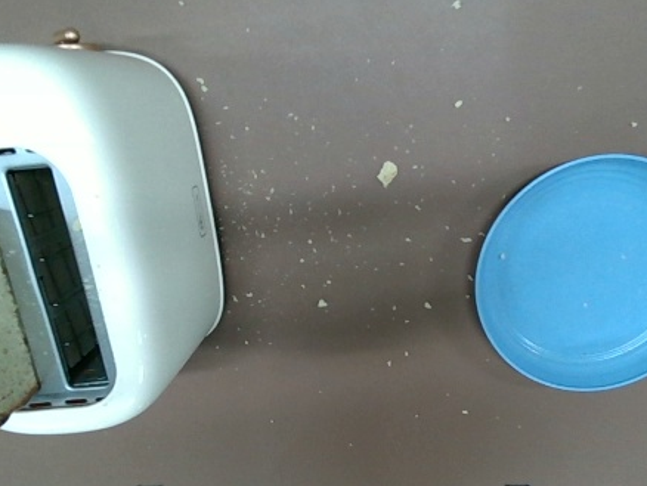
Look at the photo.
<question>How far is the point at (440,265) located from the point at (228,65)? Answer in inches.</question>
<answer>Approx. 8.9 in.</answer>
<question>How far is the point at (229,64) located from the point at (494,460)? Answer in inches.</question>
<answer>Approx. 16.2 in.</answer>
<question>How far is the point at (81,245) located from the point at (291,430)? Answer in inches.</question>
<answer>Approx. 11.1 in.</answer>
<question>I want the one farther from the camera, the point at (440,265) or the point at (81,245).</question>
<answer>The point at (440,265).</answer>
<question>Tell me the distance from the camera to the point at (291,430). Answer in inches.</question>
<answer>Approx. 20.5 in.</answer>
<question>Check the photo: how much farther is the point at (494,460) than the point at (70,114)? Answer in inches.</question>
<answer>Approx. 8.1 in.</answer>
